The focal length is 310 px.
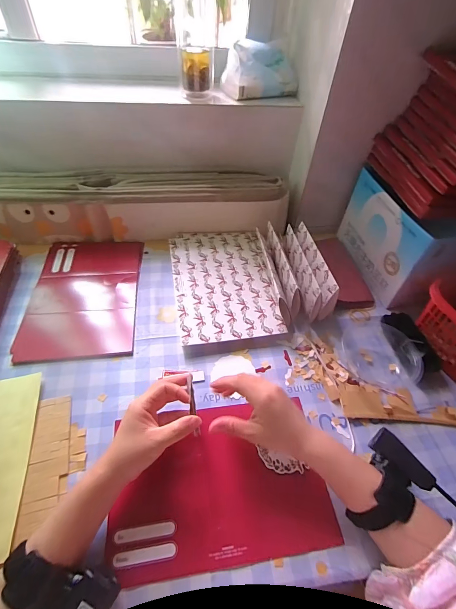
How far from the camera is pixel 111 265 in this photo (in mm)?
649

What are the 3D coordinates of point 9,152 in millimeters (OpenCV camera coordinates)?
(-450, -312, 643)

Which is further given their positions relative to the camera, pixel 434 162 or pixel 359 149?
pixel 359 149

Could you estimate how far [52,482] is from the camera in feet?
1.212

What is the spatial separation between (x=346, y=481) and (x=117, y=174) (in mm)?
638

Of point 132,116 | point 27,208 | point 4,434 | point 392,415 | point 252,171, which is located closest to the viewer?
point 4,434

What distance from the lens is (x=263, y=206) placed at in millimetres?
652

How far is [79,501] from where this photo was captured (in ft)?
0.988

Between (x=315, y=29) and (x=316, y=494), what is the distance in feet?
2.366

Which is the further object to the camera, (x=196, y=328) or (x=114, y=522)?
(x=196, y=328)

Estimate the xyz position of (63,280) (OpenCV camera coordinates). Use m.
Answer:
(-0.304, -0.045, 0.579)

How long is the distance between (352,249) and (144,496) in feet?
1.898

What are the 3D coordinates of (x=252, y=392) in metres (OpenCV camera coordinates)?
(0.028, 0.098, 0.348)

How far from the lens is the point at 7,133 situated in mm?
625

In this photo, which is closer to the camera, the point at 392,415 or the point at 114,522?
the point at 114,522

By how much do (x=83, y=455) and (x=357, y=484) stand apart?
12.75 inches

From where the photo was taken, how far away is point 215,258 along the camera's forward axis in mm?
615

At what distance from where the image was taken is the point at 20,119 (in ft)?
2.075

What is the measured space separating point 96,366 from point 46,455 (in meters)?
0.128

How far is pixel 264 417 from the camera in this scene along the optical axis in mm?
344

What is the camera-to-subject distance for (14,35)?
0.618 metres

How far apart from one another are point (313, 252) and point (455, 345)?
0.849 ft

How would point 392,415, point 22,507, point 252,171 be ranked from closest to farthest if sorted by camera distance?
1. point 22,507
2. point 392,415
3. point 252,171
